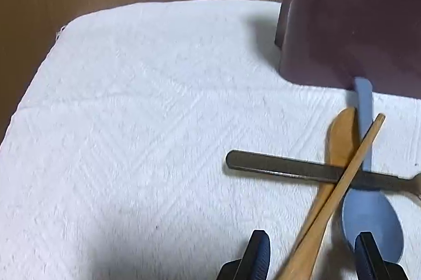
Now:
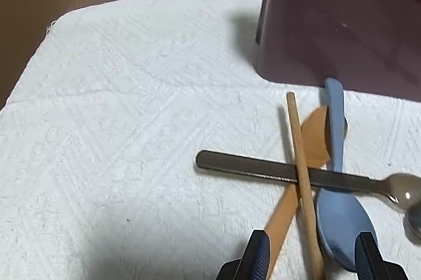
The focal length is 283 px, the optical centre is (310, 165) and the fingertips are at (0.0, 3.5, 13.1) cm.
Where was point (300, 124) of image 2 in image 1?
[328, 126]
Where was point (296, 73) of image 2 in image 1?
[320, 75]
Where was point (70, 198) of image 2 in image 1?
[92, 206]
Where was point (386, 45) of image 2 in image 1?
[405, 46]
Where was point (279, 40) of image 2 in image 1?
[303, 42]
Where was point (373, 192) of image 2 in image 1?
[402, 191]
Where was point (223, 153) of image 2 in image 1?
[254, 153]
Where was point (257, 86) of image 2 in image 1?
[281, 89]
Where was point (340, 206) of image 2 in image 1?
[367, 205]
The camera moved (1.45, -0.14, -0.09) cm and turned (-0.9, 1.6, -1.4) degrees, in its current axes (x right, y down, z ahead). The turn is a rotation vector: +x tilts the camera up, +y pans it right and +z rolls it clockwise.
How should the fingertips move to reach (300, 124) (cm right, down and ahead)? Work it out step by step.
In image 1: (328, 126)
Lens distortion: small
With the camera's turn undone = (328, 126) rotated by (0.9, -1.6, 1.4) degrees = (321, 122)
Disparity in x = 321 - 300 = 21 px
Pixels from centre = 321 - 310 = 11 px
Depth = (focal length × move right - pixels from centre × move ahead) / disparity = (283 × 1.45 - 11 × (-0.09)) / 21 = (410.35 - (-0.99)) / 21 = 411.34 / 21 = 19.6 cm
Right of the camera = (x - centre x) × depth / focal length = (300 - 310) × 19.6 / 283 = -0.7 cm
Down from the camera = (y - centre y) × depth / focal length = (124 - 165) × 19.6 / 283 = -2.8 cm
Offset = (right, down, depth) - fingertips = (-0.7, -2.8, 19.6) - (0.0, 3.5, 13.1) = (-0.7, -6.3, 6.5) cm
Would closing now pinch that exact spot? no
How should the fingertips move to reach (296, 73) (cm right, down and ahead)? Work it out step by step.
In image 1: (320, 75)
Lens distortion: small
With the camera's turn undone = (320, 75) rotated by (0.9, -1.6, 1.4) degrees = (314, 70)
Disparity in x = 314 - 296 = 18 px
Pixels from centre = 314 - 310 = 4 px
Depth = (focal length × move right - pixels from centre × move ahead) / disparity = (283 × 1.45 - 4 × (-0.09)) / 18 = (410.35 - (-0.36)) / 18 = 410.71 / 18 = 22.8 cm
Right of the camera ≈ -1.1 cm
Down from the camera ≈ -7.7 cm
Offset = (right, down, depth) - fingertips = (-1.1, -7.7, 22.8) - (0.0, 3.5, 13.1) = (-1.1, -11.2, 9.7) cm
Would closing now pinch that exact spot? no
